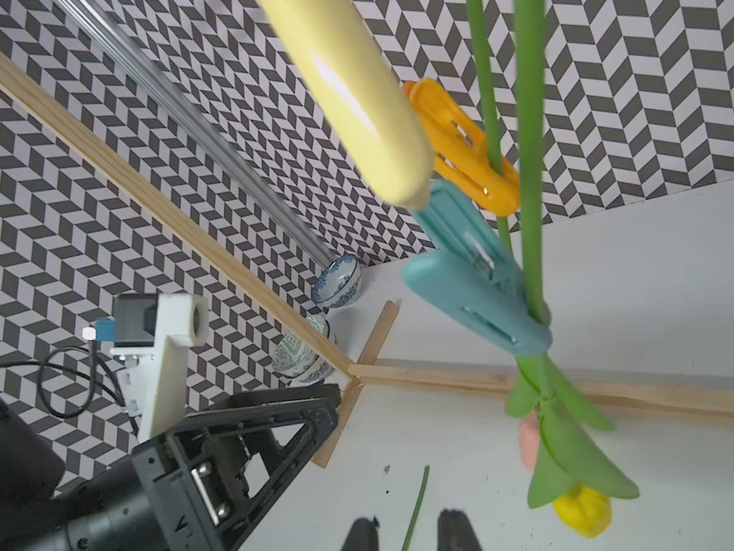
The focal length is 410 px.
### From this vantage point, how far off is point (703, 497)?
Around 29.2 cm.

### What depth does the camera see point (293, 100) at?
Around 65.9 cm.

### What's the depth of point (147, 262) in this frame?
Around 71.1 cm.

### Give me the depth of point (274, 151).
Around 76.7 cm.

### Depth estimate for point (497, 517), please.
Around 37.7 cm.

